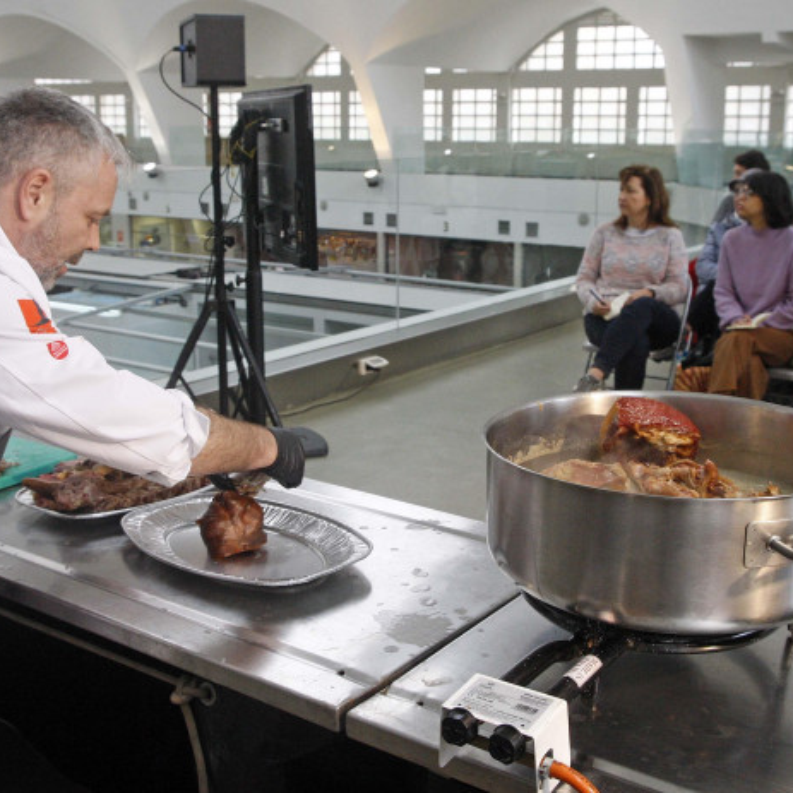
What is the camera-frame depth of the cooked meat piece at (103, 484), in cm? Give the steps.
Edges: (29, 493), (207, 479)
True size across the view ≈ 36.0 cm
Size in the image = √((207 - 29)² + (493 - 479)²) = 179 px
Focal length ≈ 1040 px
Distance = focal length × true size / size in the image = 1040 × 36.0 / 179 = 209.2 cm
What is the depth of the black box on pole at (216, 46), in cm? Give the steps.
Edges: (212, 14), (212, 87)
True size across the view ≈ 27.1 cm
Size in the image = 87 - 14 = 73 px
Distance = focal length × true size / size in the image = 1040 × 27.1 / 73 = 386.1 cm
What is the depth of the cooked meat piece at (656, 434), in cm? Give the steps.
Edges: (602, 425), (701, 437)
True size across the view ≈ 16.2 cm
Size in the image = √((701 - 602)² + (437 - 425)²) = 100 px
Distance = focal length × true size / size in the image = 1040 × 16.2 / 100 = 168.5 cm
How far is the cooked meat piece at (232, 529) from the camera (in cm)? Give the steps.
Edges: (230, 489), (230, 560)
True size across the view ≈ 12.9 cm
Size in the image = 560 - 489 = 71 px
Distance = focal length × true size / size in the image = 1040 × 12.9 / 71 = 189.0 cm
